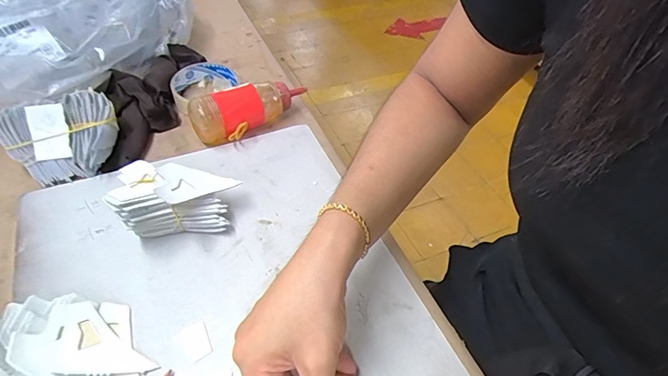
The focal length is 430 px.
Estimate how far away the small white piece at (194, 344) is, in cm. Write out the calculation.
Endpoints: (188, 326), (202, 359)
Physical size ≈ 2.7 cm
Apparent size = √((202 − 188)² + (359 − 326)²) = 36 px
Depth = focal length × physical size ÷ apparent size = 430 × 2.7 ÷ 36 = 32.2 cm
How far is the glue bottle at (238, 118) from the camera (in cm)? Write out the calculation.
Endpoints: (190, 123), (306, 90)
Physical size ≈ 14.0 cm
Apparent size = √((306 − 190)² + (123 − 90)²) = 121 px
Depth = focal length × physical size ÷ apparent size = 430 × 14.0 ÷ 121 = 49.8 cm
